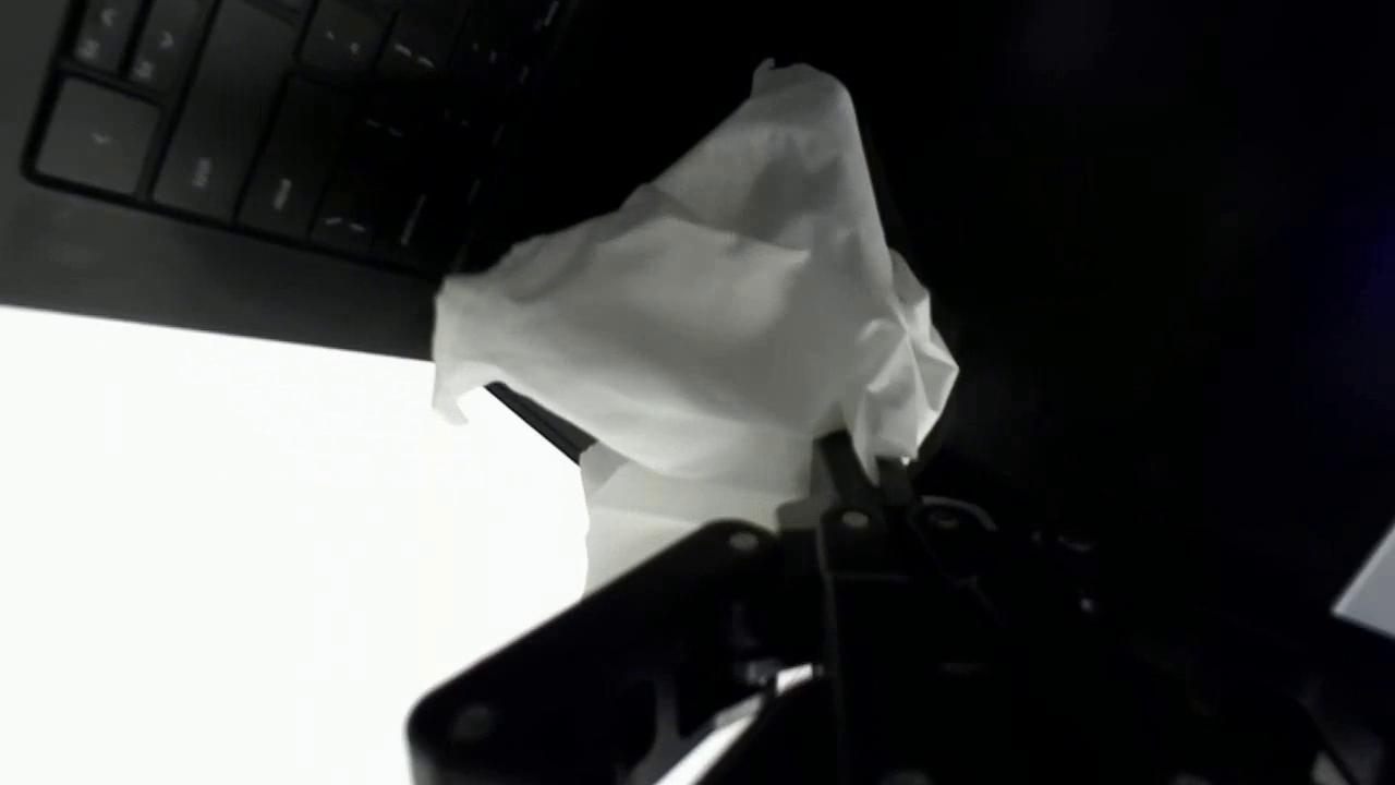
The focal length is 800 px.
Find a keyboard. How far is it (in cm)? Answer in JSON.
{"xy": [252, 143], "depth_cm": 17.7}
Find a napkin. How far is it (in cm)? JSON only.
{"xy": [700, 328], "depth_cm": 16.7}
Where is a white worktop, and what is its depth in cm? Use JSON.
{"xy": [252, 544], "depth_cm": 23.5}
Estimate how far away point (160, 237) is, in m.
0.173
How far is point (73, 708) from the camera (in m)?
0.221
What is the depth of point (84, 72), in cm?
14.9
